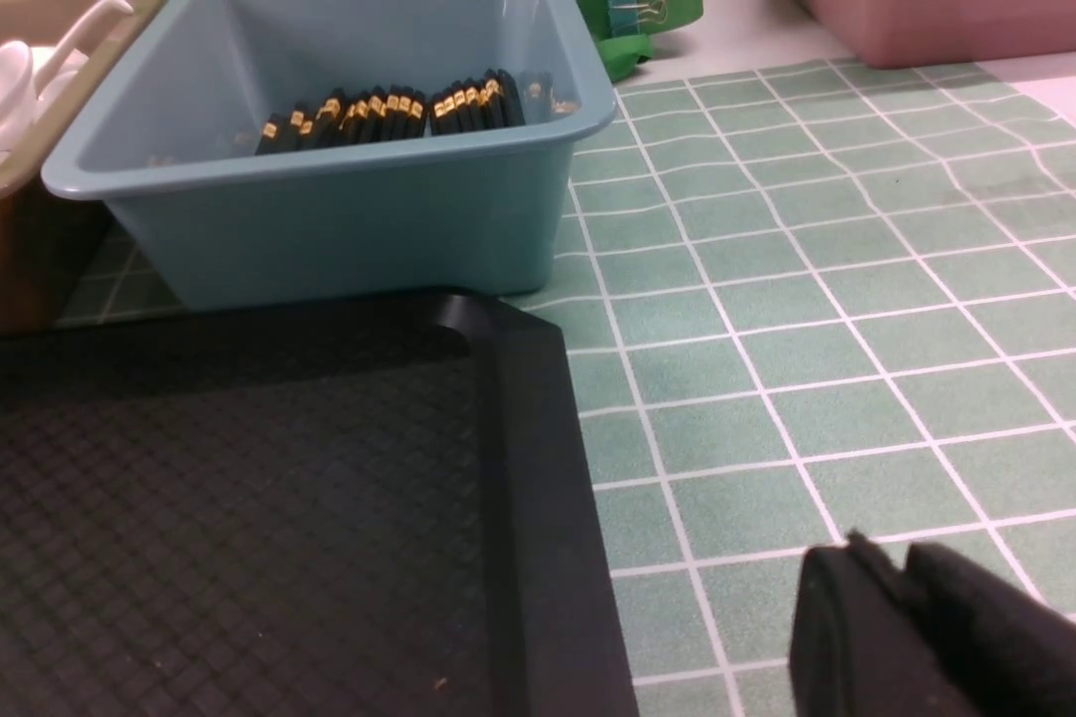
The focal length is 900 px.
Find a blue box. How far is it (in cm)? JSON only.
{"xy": [337, 229], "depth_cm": 37.3}
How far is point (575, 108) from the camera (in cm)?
36.0
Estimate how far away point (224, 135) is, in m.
0.521
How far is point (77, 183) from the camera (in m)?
0.345
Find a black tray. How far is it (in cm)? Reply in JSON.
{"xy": [187, 498], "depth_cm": 32.4}
